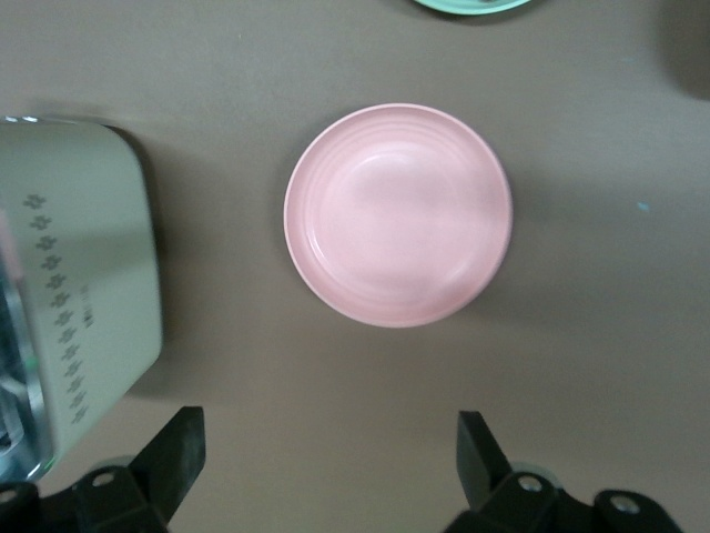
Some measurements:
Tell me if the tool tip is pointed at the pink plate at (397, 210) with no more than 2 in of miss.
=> no
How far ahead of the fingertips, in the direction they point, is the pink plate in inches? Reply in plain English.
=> 9.4 in in the pointing direction.
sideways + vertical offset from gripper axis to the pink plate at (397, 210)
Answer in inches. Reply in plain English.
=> Go 1.8 in to the right and 3.8 in up.
